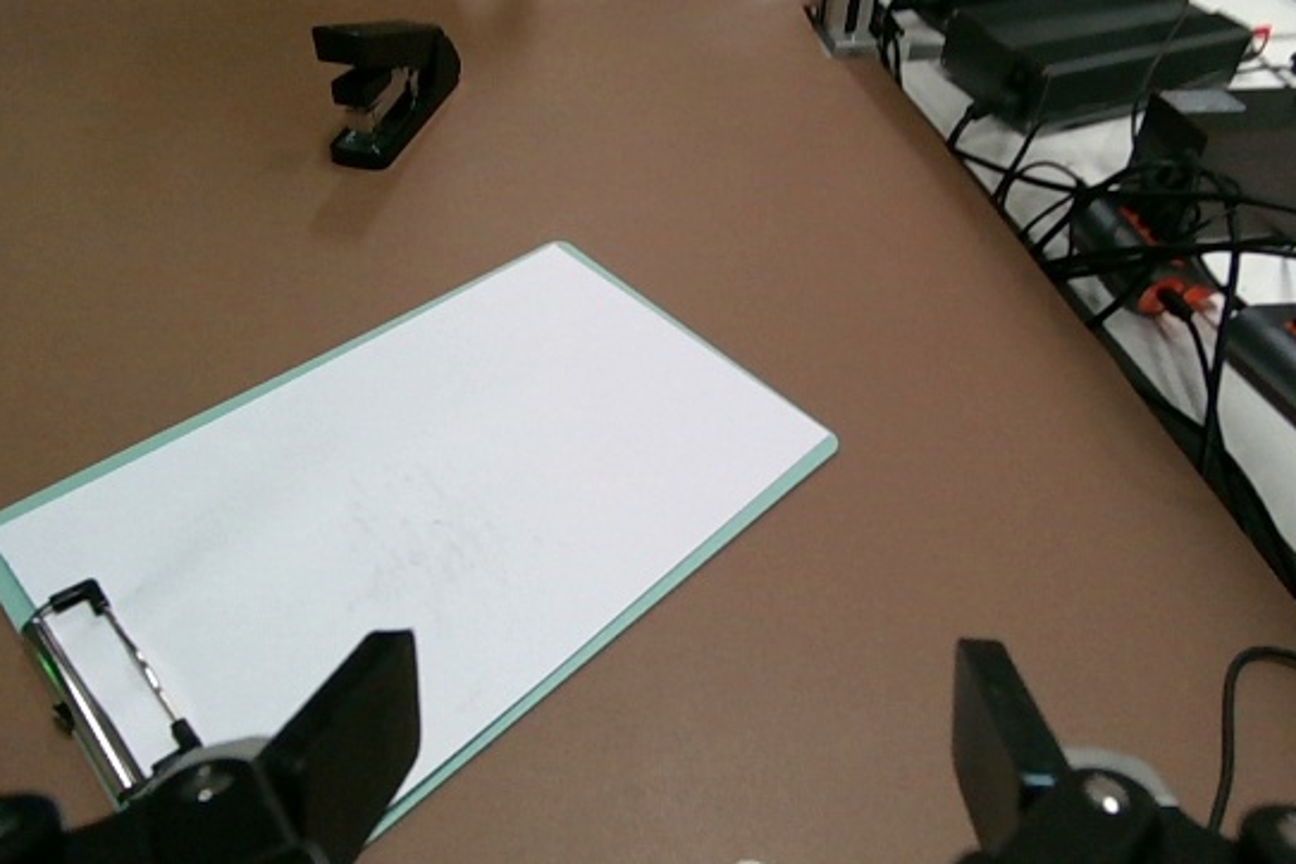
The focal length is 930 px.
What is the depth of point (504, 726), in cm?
33.9
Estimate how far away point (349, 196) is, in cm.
58.0
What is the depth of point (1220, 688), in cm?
37.9
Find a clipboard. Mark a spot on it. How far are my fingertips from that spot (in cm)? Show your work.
Where the fingertips would meet: at (694, 660), depth ≈ 16.4 cm
Clipboard: at (514, 464), depth ≈ 43.1 cm
Forward = object depth - fingertip depth = 43.1 - 16.4 = 26.7 cm
Right of the fingertips ≈ -10.2 cm
Down from the fingertips ≈ 0.6 cm
Straight-line distance = sqrt(forward^2 + right^2 + down^2) = sqrt(26.7^2 + (-10.2)^2 + 0.6^2) = 28.6 cm
